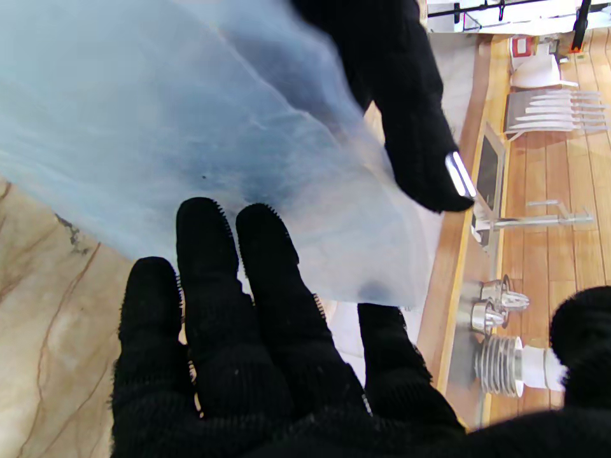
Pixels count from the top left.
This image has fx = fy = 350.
depth from camera for the spot at x=416, y=135
Answer: Approx. 0.095 meters.
Report the depth value at the spot at x=480, y=314.
Answer: Approx. 0.421 meters.
Please give distance of the spot at x=514, y=277 from the spot at x=541, y=178.
Answer: Approx. 0.193 meters.
Straight-line distance, the spot at x=480, y=314 to the spot at x=464, y=115?
Answer: Approx. 0.494 meters.
camera to the spot at x=464, y=115 distance pls
Answer: Approx. 0.740 meters.
What's the range from the camera to the spot at x=503, y=205?
Answer: Approx. 0.519 meters.
Measure the spot at x=18, y=259 to the spot at x=416, y=135, straight line.
Answer: Approx. 0.179 meters.
Which one is closer to the lens, the spot at x=514, y=277 or the spot at x=541, y=178, in this image?
Answer: The spot at x=514, y=277.
